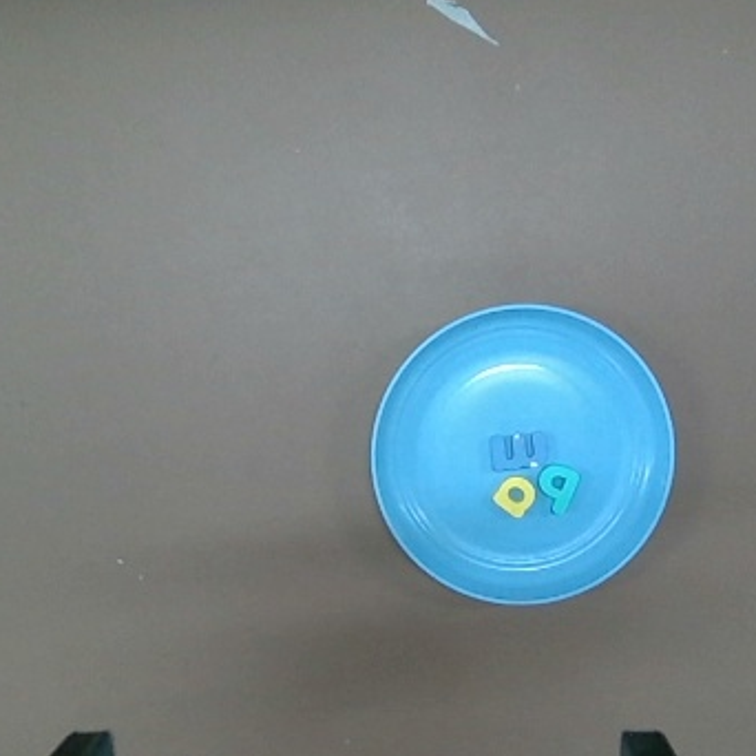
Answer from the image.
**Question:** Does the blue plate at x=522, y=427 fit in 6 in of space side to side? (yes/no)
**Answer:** No

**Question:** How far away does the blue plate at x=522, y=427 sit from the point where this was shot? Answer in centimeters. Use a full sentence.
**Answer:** The distance between the lens and the blue plate at x=522, y=427 is 57 cm.

